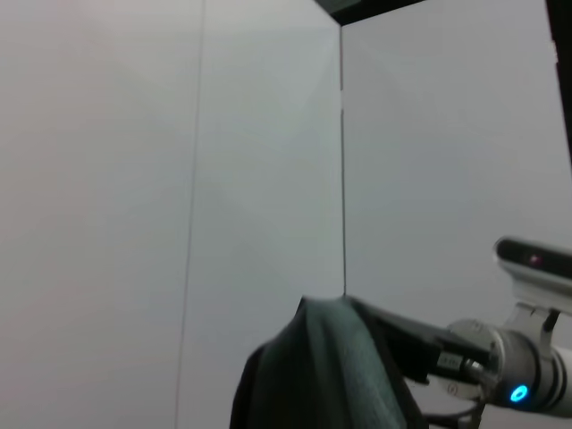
In this image, the depth of the point at (463, 217) is roughly 91.4 cm.
From where the picture was taken, the point at (262, 212) is about 83.0 cm away.
The range from the camera to the point at (340, 29) is 114.6 cm.
Comparing the point at (159, 73) and the point at (26, 96), the smaller distance from the camera belongs to the point at (26, 96).
The distance of the point at (26, 96) from the point at (159, 73) is about 19.7 cm.
The segment joining the point at (463, 217) and the point at (282, 183) has a length of 30.8 cm.
The range from the camera to the point at (96, 304) is 56.8 cm.
The z-distance from the camera to the point at (282, 183) is 88.8 cm.
